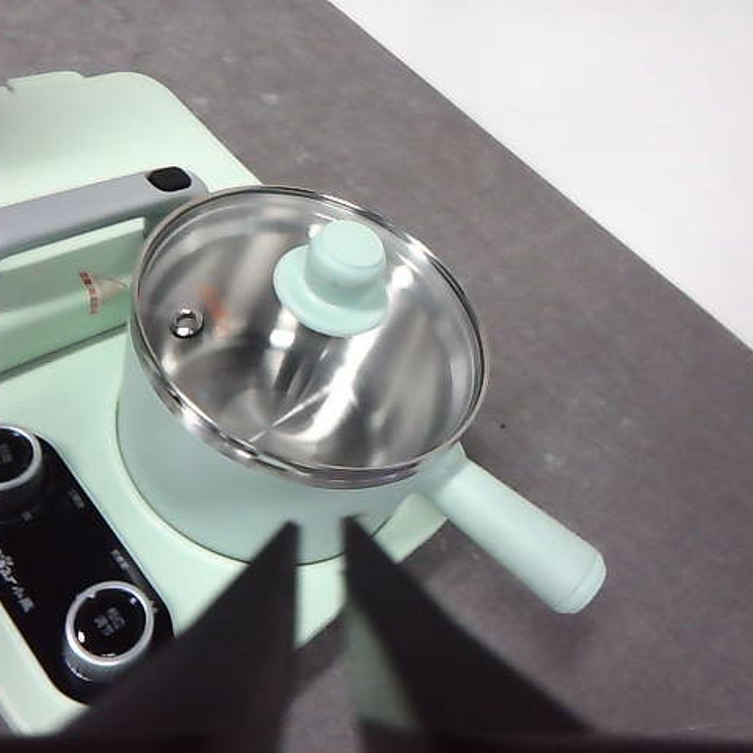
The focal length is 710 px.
how far is the lid at pixel [294, 377] in front of gripper along the direction its pointing Answer: Around 21.7 centimeters to go.
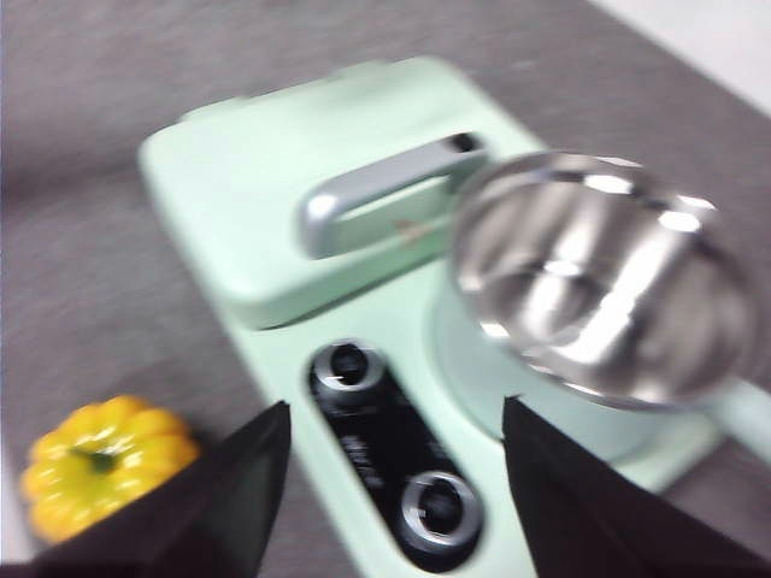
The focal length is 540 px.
how far is the yellow pumpkin at pixel [116, 448] in front of gripper along the direction its pointing Answer: Around 13.2 centimeters to go.
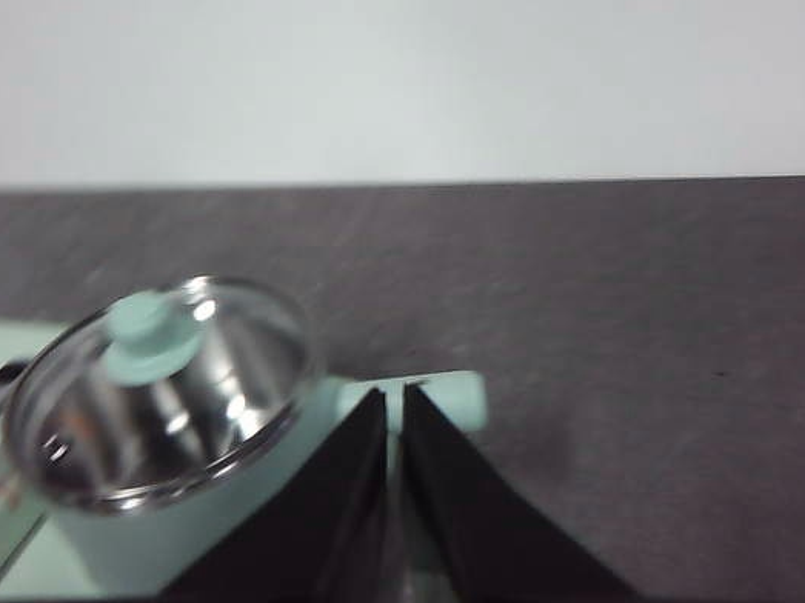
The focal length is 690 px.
how far is the lid at pixel [103, 393] in front of gripper along the direction its pointing Answer: Around 23.3 centimeters to go.
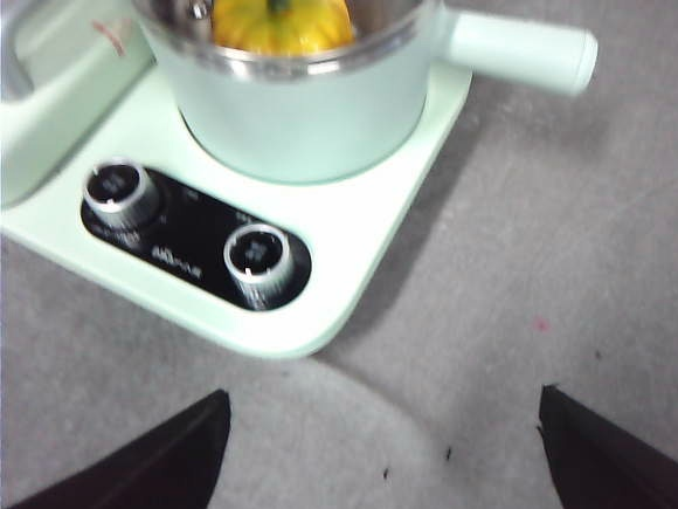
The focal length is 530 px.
how far is the pumpkin at pixel [289, 28] in front of gripper along the direction its pointing Answer: Around 21.3 centimeters to go.
